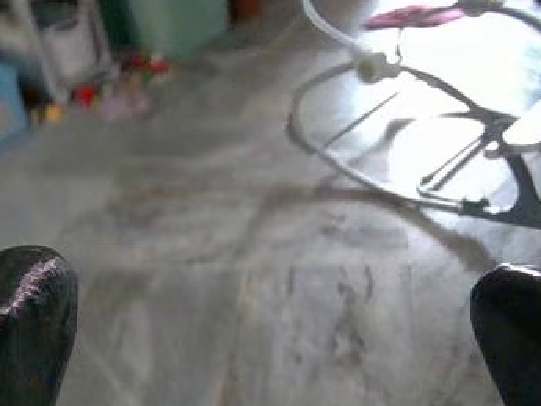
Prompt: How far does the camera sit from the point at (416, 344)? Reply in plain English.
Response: The depth is 1.01 m.

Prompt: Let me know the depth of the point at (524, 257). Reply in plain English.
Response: Roughly 1.17 m.

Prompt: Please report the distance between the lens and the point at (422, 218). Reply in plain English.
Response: Around 1.28 m.

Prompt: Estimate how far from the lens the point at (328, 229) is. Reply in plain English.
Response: The camera is 1.27 m from the point at (328, 229).

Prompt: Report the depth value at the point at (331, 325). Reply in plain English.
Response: Around 1.06 m.

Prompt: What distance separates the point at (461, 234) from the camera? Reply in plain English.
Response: The point at (461, 234) sits about 1.23 m away.

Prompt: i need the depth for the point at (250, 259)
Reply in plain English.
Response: The camera is 1.21 m from the point at (250, 259).

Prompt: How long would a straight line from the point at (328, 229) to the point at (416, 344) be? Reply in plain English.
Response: Approximately 0.33 m.

